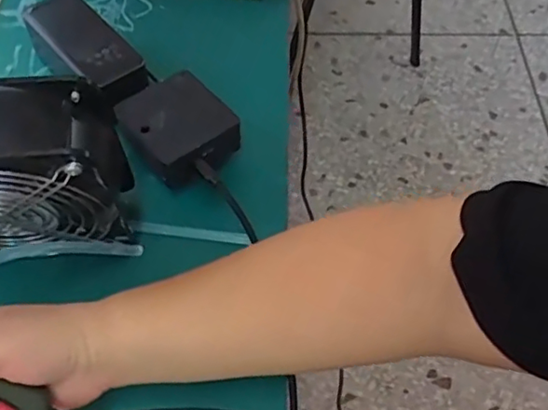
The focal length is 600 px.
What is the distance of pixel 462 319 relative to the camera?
0.324 meters

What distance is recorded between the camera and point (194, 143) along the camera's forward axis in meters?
0.453

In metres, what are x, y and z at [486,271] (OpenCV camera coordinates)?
(0.105, 0.033, 0.300)

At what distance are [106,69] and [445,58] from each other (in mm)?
1283

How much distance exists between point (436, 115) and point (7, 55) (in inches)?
45.07

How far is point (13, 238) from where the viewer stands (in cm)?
39.7

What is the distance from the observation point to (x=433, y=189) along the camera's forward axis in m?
1.386

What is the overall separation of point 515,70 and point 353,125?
461 millimetres

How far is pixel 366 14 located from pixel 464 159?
0.515 metres

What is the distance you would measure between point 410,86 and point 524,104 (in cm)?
27.8

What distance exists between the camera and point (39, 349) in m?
0.315

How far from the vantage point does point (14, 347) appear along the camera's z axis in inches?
12.10

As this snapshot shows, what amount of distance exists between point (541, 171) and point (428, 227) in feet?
3.972

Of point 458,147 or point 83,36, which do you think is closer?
point 83,36

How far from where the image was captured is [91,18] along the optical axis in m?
0.518

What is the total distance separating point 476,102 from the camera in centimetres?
149.8

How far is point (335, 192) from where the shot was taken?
137.9 cm

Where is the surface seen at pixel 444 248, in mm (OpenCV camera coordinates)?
(90, 23, 324)

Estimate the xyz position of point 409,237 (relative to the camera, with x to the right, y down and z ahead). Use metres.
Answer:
(0.074, 0.018, 0.333)

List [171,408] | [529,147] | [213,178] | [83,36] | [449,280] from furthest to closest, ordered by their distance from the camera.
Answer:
1. [529,147]
2. [83,36]
3. [213,178]
4. [171,408]
5. [449,280]

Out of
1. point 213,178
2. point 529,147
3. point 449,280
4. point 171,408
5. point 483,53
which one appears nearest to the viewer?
point 449,280

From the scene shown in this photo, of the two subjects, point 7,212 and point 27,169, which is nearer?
point 27,169

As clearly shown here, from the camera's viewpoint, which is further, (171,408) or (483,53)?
(483,53)
